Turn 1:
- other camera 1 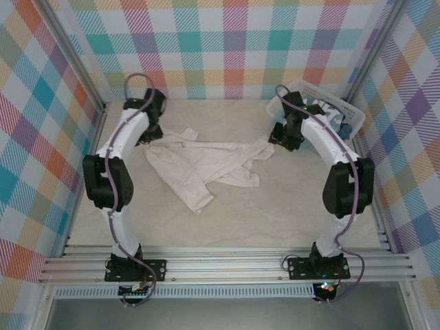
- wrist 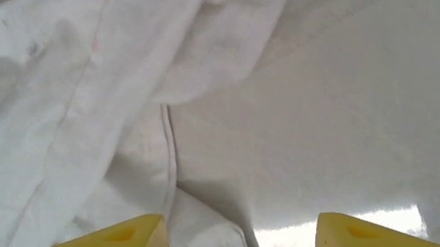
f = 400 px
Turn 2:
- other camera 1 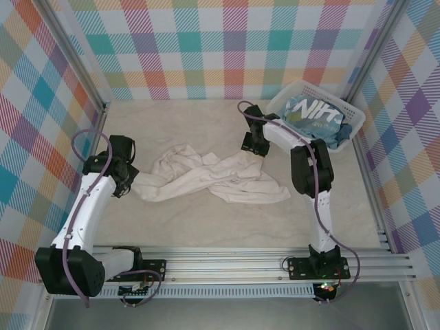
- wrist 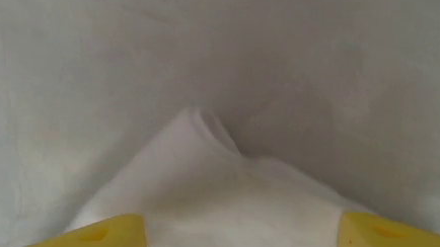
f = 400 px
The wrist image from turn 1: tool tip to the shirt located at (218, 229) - 6.6 inches
